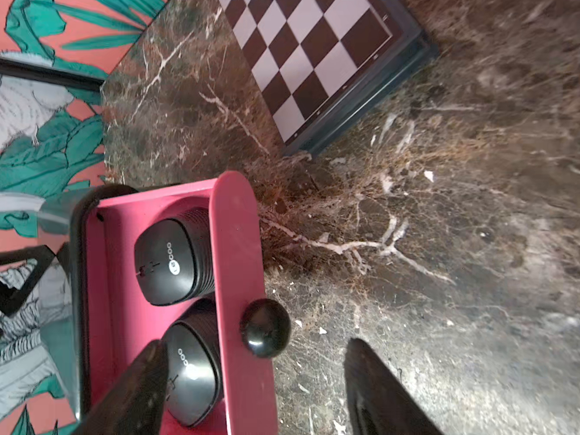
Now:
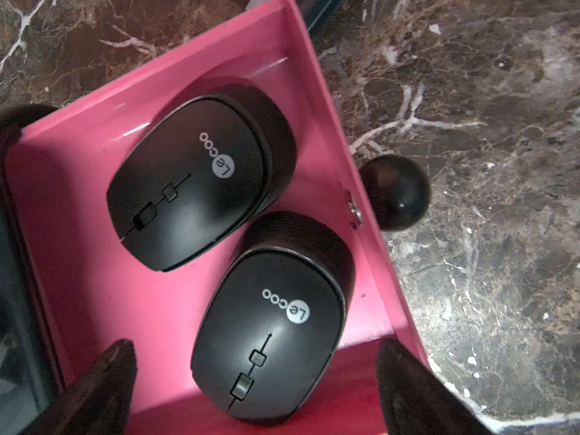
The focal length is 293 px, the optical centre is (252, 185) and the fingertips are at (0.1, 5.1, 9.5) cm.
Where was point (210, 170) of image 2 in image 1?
[168, 266]
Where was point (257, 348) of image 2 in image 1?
[171, 378]
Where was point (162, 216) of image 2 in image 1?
[149, 276]
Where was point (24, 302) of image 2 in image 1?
[78, 297]
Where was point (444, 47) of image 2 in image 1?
[433, 195]
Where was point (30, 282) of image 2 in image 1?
[84, 288]
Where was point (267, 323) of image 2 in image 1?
[177, 368]
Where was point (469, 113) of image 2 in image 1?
[442, 266]
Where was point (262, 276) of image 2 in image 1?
[179, 340]
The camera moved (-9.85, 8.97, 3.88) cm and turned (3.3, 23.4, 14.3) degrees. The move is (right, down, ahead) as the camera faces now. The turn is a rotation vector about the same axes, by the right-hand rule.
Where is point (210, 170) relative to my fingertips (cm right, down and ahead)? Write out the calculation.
Same point in image 1: (168, 266)
Lens distortion: small
Corrected for the turn = (168, 266) rotated by (-3.3, -23.4, -14.3) degrees = (43, 345)
Disparity in y = 345 − 170 = 175 px
Pixels from centre = 345 − 185 = 160 px
Depth = (focal length × move down − pixels from centre × move ahead) / disparity = (293 × 8.97 − 160 × 3.88) / 175 = (2628.21 − 620.8) / 175 = 2007.41 / 175 = 11.5 cm
Right of the camera = (x − centre x) × depth / focal length = (210 − 252) × 11.5 / 293 = -1.6 cm
Down from the camera = (y − centre y) × depth / focal length = (170 − 185) × 11.5 / 293 = -0.6 cm
Offset = (right, down, depth) − fingertips = (-1.6, -0.6, 11.5) − (0.1, 5.1, 9.5) = (-1.7, -5.7, 2.0) cm
Between the fingers? no
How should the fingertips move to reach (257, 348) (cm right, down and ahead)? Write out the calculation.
Same point in image 1: (171, 378)
Lens distortion: small
Corrected for the turn = (171, 378) rotated by (-3.3, -23.4, -14.3) degrees = (82, 479)
Disparity in x = 82 − 257 = -175 px
Pixels from centre = 82 − 252 = -170 px
Depth = (focal length × move right − pixels from centre × move ahead) / disparity = (293 × (-9.85) − (-170) × 3.88) / (-175) = (-2886.05 − (-659.6)) / (-175) = -2226.45 / (-175) = 12.7 cm
Right of the camera ≈ 0.2 cm
Down from the camera ≈ 6.6 cm
Offset = (right, down, depth) − fingertips = (0.2, 6.6, 12.7) − (0.1, 5.1, 9.5) = (0.1, 1.5, 3.2) cm
Between the fingers? no
